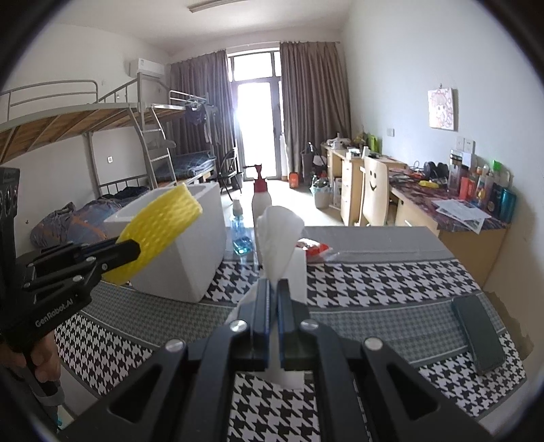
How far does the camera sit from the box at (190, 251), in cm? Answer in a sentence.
The camera is separated from the box at (190, 251) by 29 centimetres.
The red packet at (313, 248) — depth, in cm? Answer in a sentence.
In this image, the depth of the red packet at (313, 248) is roughly 41 centimetres.
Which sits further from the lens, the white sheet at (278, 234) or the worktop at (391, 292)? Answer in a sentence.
Measured from the camera, the farther of the worktop at (391, 292) and the white sheet at (278, 234) is the worktop.
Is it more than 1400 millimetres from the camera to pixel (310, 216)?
Yes.
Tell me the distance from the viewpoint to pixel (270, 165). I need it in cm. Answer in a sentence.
The estimated depth of pixel (270, 165) from the camera is 376 centimetres.
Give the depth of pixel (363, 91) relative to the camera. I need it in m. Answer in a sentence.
The camera sees pixel (363, 91) at a depth of 2.20 metres.
